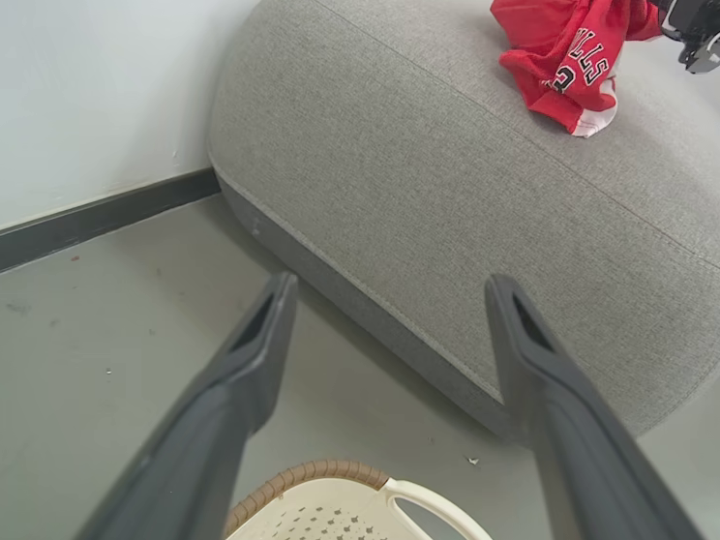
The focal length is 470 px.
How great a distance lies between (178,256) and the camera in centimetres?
57.4

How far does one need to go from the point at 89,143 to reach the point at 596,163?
0.470 meters

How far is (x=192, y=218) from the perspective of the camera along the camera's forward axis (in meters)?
0.623

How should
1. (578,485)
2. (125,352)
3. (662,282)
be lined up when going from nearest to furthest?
(578,485), (662,282), (125,352)

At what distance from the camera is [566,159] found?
0.367 meters

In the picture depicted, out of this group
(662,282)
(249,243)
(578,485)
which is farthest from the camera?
(249,243)

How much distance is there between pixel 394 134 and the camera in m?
0.404

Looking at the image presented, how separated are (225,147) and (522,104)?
30.7cm

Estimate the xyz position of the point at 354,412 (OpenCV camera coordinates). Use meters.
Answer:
(-0.005, 0.157, 0.513)

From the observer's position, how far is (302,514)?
1.029 feet

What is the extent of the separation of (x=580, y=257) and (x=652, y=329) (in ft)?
0.264

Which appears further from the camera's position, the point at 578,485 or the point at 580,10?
the point at 580,10

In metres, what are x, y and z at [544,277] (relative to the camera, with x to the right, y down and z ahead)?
(0.153, 0.006, 0.378)

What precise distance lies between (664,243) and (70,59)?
0.509 meters

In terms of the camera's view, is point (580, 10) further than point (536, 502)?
No

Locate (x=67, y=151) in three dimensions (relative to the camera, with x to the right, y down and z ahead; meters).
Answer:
(-0.278, -0.113, 0.457)

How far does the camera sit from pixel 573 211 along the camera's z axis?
36.1 cm

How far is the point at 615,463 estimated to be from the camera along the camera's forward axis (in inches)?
2.70

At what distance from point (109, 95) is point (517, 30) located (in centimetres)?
38.6

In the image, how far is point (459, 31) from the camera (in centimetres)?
43.1

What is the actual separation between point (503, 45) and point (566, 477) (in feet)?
1.483

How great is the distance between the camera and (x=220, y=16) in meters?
0.489

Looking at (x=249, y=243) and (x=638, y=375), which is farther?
(x=249, y=243)
